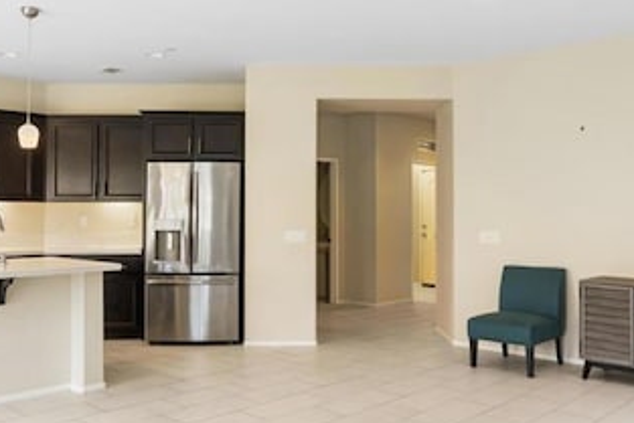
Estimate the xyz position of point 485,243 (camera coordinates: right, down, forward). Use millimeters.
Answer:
(1573, 312, 6059)

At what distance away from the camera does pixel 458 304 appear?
618cm

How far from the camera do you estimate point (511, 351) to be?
5797 millimetres

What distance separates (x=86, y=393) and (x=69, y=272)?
2.96 feet

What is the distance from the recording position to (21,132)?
4.76 meters

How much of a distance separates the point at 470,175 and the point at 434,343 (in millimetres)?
1706

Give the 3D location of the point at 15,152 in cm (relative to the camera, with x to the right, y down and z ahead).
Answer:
(-309, -59, 680)

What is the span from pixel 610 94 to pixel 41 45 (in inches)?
188

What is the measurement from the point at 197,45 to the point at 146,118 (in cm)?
114

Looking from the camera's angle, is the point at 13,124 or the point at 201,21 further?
the point at 13,124

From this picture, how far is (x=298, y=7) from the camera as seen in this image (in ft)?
15.2

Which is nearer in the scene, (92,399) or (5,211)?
(92,399)

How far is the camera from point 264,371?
206 inches

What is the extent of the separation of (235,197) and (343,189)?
3148 millimetres

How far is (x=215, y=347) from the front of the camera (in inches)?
245

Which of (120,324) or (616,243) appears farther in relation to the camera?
(120,324)

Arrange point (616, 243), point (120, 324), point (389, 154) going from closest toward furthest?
1. point (616, 243)
2. point (120, 324)
3. point (389, 154)

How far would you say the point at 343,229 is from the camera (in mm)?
9307

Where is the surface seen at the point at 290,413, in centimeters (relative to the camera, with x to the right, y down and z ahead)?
(-17, 130, 409)

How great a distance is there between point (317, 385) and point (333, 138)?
16.5ft

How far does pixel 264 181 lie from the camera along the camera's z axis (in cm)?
634

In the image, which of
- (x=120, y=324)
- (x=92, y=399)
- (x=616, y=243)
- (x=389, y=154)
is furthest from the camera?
(x=389, y=154)

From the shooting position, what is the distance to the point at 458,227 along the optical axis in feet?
20.5
